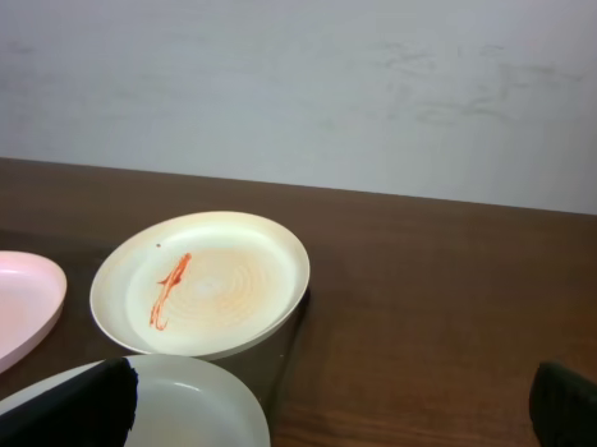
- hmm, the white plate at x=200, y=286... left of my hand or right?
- left
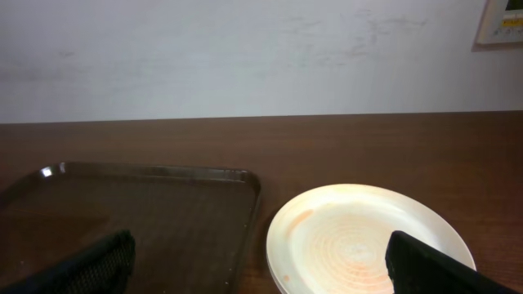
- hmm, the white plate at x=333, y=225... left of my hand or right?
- right
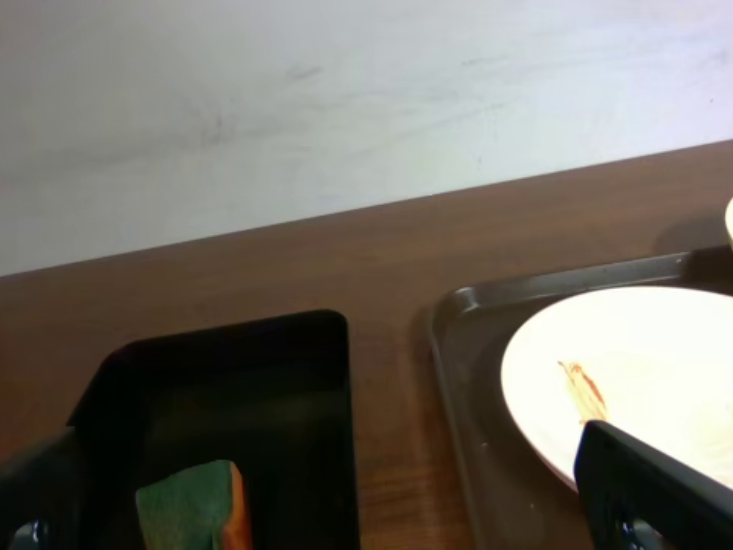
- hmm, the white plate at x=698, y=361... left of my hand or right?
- right
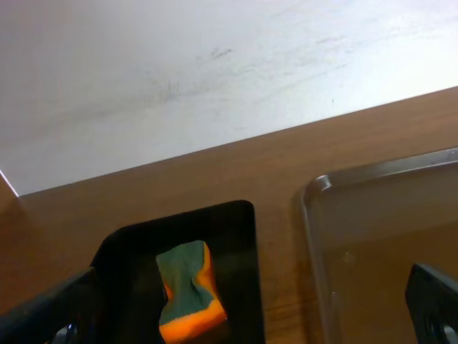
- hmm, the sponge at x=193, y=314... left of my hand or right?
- left
